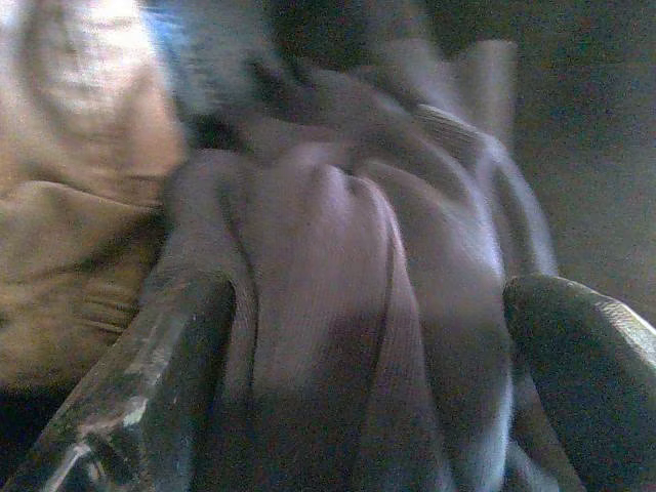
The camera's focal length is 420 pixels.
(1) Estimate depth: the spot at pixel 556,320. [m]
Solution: 0.083 m.
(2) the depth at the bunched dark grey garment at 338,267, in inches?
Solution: 3.8 in.
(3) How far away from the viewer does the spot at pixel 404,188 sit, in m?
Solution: 0.116 m.
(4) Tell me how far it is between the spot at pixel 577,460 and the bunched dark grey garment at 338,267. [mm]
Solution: 59 mm.
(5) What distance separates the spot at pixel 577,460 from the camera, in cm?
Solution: 7.5 cm.
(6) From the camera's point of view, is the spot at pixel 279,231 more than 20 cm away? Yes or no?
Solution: No.
